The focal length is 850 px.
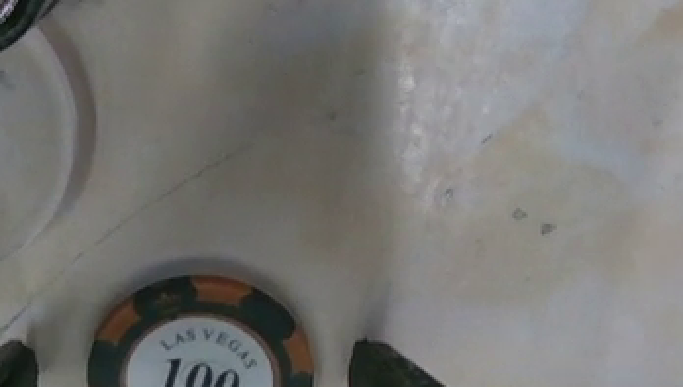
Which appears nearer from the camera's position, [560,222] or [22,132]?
[22,132]

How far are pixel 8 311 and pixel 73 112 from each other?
0.125ft

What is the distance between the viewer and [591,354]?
159mm

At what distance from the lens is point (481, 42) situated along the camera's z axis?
0.14 meters

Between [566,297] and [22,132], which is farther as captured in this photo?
[566,297]

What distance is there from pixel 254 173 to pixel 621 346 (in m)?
0.07

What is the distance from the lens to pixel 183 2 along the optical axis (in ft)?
0.42

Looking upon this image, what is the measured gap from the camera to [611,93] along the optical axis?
14.2 centimetres

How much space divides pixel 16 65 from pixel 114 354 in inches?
2.06

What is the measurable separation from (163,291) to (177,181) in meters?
0.02

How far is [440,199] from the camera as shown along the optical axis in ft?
0.47

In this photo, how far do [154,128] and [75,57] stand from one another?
16 mm

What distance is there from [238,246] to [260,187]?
1.1 cm

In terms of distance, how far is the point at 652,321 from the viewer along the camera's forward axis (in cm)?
15.8

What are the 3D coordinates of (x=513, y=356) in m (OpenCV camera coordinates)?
(0.030, 0.029, 0.157)

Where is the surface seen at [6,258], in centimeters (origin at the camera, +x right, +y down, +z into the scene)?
(-5.6, 1.1, 13.5)

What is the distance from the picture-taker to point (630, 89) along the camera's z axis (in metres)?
0.14

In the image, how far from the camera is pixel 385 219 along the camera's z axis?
14.4 centimetres

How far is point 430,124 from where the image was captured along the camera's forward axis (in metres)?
0.14

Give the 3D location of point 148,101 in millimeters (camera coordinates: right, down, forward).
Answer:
(-31, -14, 131)
